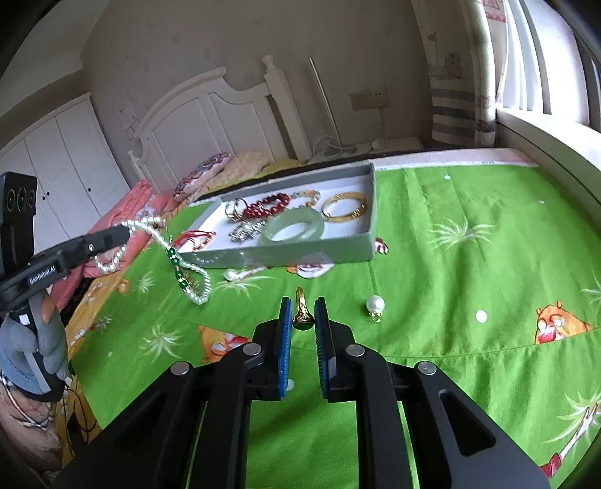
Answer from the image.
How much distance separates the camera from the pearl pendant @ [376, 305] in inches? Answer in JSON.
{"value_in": 6.2}
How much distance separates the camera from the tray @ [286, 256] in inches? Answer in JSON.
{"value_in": 9.1}
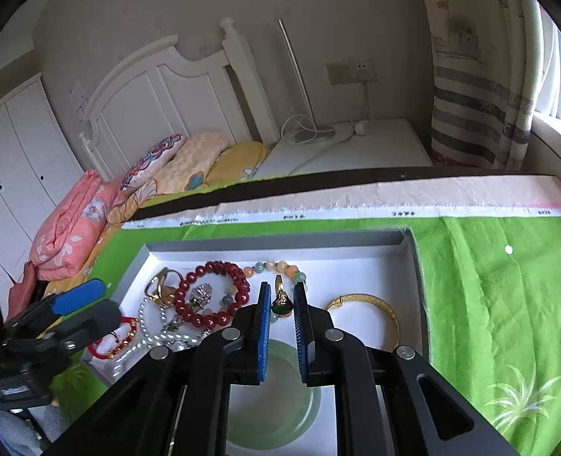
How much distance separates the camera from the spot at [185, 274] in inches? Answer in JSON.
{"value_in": 9.0}
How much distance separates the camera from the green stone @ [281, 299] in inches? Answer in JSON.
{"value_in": 4.8}
